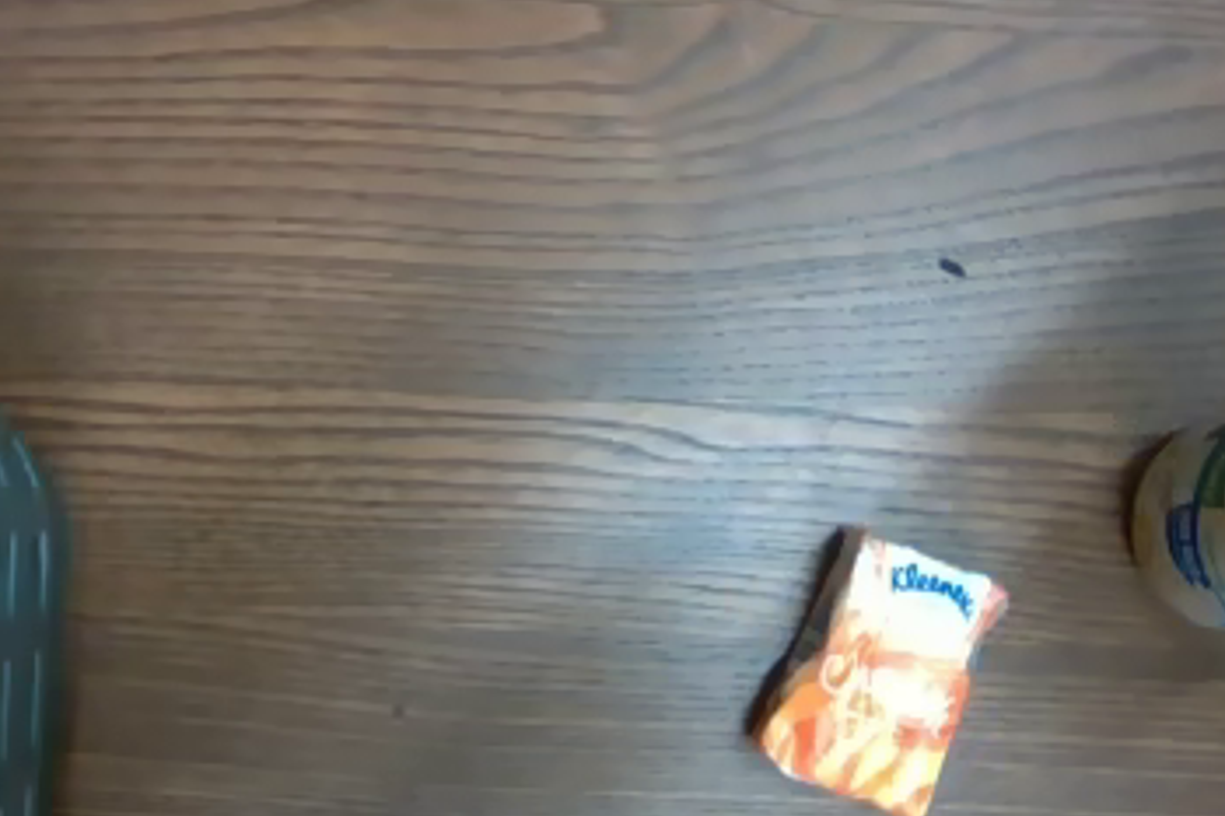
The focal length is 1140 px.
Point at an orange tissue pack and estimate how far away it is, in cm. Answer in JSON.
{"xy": [866, 702], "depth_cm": 32.5}
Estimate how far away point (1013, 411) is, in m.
0.357
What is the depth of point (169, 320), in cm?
34.7
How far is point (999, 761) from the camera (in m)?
0.358
